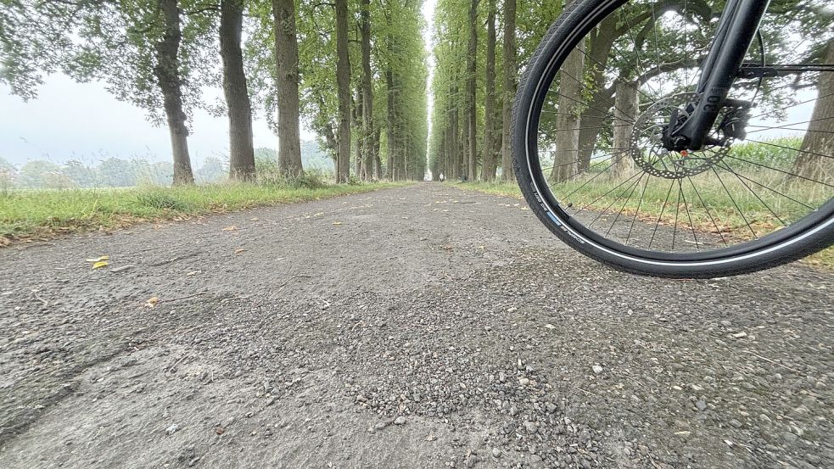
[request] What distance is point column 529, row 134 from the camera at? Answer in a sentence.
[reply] Measured from the camera, point column 529, row 134 is 75.7 cm away.
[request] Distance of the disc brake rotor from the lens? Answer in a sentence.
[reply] The image puts the disc brake rotor at a depth of 72.8 cm.
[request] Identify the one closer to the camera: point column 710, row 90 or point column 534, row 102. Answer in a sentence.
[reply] Of point column 710, row 90 and point column 534, row 102, the one in front from the camera's view is point column 710, row 90.
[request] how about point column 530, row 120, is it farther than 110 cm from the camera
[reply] No.
